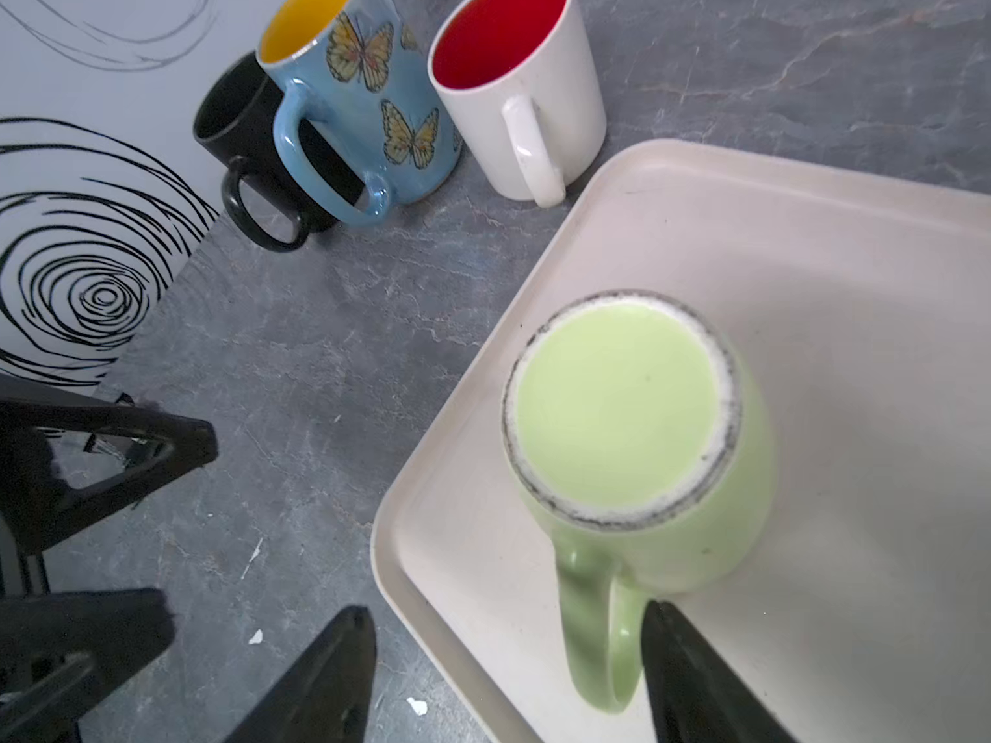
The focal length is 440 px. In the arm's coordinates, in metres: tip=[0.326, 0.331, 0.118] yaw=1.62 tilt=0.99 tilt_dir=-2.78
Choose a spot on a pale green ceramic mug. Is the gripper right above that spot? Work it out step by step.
Pale green ceramic mug: at (638, 439)
Going straight down, the gripper lands at: (551, 621)
Offset right in the image ≈ 0.032 m
Offset up in the image ≈ 0.035 m
Image right, in the arm's axes = (cos(yaw), sin(yaw)) = (cos(1.62), sin(1.62)) = (-0.049, 0.999)
Image up, in the arm's axes = (-sin(yaw), cos(yaw)) = (-0.999, -0.049)
Move = offset right · image right + offset up · image up = 0.032 · (-0.049, 0.999) + 0.035 · (-0.999, -0.049) = (-0.037, 0.030) m
Goal = tip + move = (0.326, 0.331) + (-0.037, 0.030) = (0.289, 0.361) m
Length of the move = √((-0.037)² + 0.030²) = 0.048 m
Lined up (within 0.02 m)? 0.048 ≥ 0.02, so no
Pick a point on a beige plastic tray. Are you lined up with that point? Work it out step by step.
Beige plastic tray: at (928, 612)
Going straight down, the gripper lands at: (551, 621)
Offset right in the image ≈ 0.102 m
Offset up in the image ≈ 0.002 m
Image right, in the arm's axes = (cos(yaw), sin(yaw)) = (cos(1.62), sin(1.62)) = (-0.049, 0.999)
Image up, in the arm's axes = (-sin(yaw), cos(yaw)) = (-0.999, -0.049)
Move = offset right · image right + offset up · image up = 0.102 · (-0.049, 0.999) + 0.002 · (-0.999, -0.049) = (-0.007, 0.102) m
Goal = tip + move = (0.326, 0.331) + (-0.007, 0.102) = (0.319, 0.433) m
Length of the move = √((-0.007)² + 0.102²) = 0.102 m
Lined up (within 0.02 m)? 0.102 ≥ 0.02, so no
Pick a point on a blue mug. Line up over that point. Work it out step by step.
Blue mug: at (339, 52)
Going straight down, the gripper lands at: (551, 621)
Offset right in the image ≈ -0.099 m
Offset up in the image ≈ 0.259 m
Image right, in the arm's axes = (cos(yaw), sin(yaw)) = (cos(1.62), sin(1.62)) = (-0.049, 0.999)
Image up, in the arm's axes = (-sin(yaw), cos(yaw)) = (-0.999, -0.049)
Move = offset right · image right + offset up · image up = -0.099 · (-0.049, 0.999) + 0.259 · (-0.999, -0.049) = (-0.254, -0.112) m
Goal = tip + move = (0.326, 0.331) + (-0.254, -0.112) = (0.072, 0.219) m
Length of the move = √((-0.254)² + (-0.112)²) = 0.278 m
Already lined up (within 0.02 m)? 0.278 ≥ 0.02, so no
